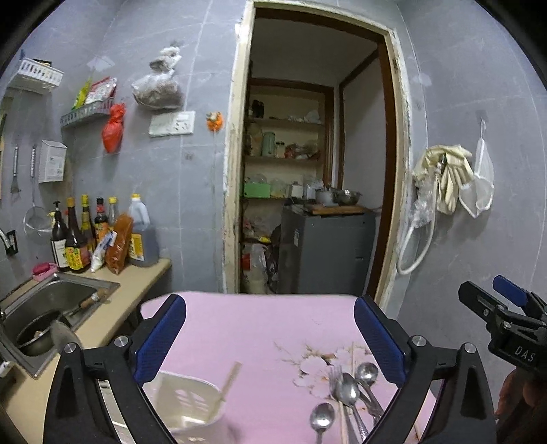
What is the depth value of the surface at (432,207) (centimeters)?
61.3 centimeters.
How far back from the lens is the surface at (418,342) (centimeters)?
6.1 centimeters.
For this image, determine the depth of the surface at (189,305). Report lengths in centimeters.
42.5 centimeters.
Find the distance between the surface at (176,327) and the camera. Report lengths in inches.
3.5 inches.
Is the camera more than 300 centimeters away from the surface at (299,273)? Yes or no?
No.
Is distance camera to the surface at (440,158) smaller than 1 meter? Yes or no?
Yes.
